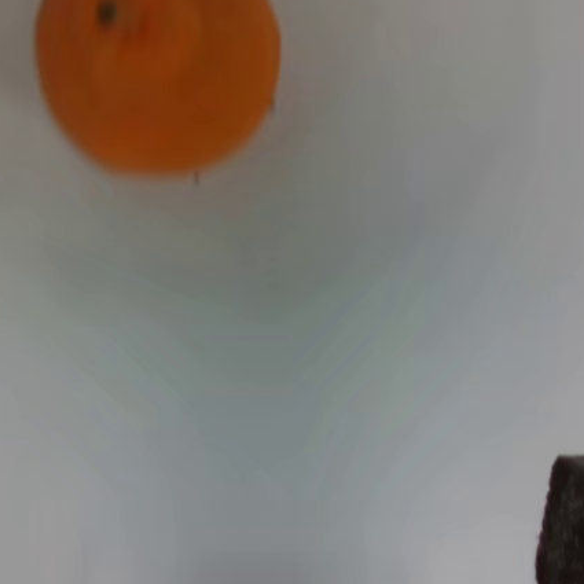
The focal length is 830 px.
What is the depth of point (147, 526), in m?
0.334
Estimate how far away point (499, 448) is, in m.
0.327
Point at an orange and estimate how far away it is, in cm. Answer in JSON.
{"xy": [157, 69], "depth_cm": 25.9}
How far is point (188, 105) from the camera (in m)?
0.270
